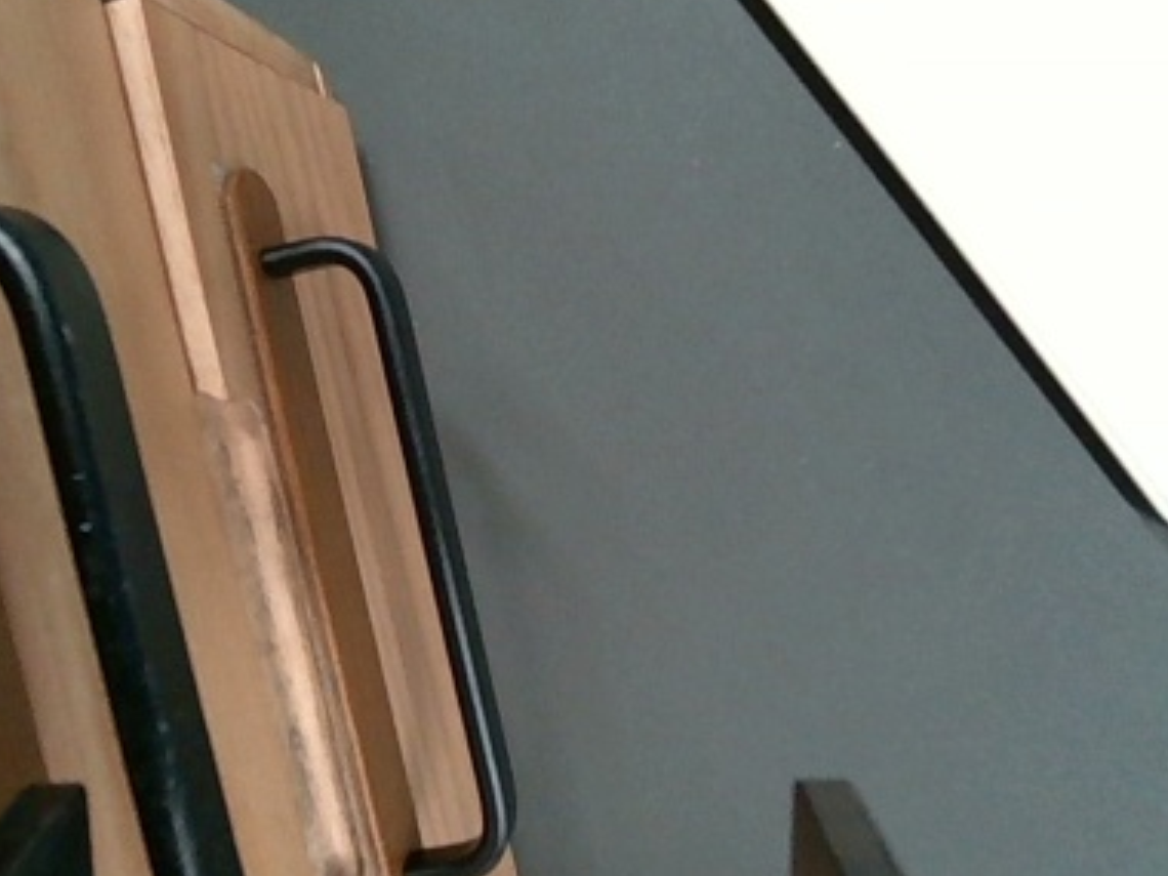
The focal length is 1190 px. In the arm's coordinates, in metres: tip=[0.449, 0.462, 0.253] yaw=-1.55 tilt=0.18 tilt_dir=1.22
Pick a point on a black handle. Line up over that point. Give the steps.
Black handle: pixel (453, 865)
Going straight down, the gripper lands at: (613, 496)
Gap right in the picture: about -0.031 m
Gap up in the picture: about -0.075 m
Picture right, in the arm's axes = (cos(yaw), sin(yaw)) = (cos(-1.55), sin(-1.55)) = (0.021, -1.000)
Picture up, in the arm's axes = (-sin(yaw), cos(yaw)) = (1.000, 0.021)
Move = gap right * picture right + gap up * picture up = -0.031 * (0.021, -1.000) + (-0.075) * (1.000, 0.021) = (-0.076, 0.029) m
Goal = tip + move = (0.449, 0.462) + (-0.076, 0.029) = (0.373, 0.491) m
Distance to move = sqrt((-0.076)^2 + 0.029^2) = 0.081 m
Lined up before the move (within 0.02 m)? 0.081 >= 0.02, so no
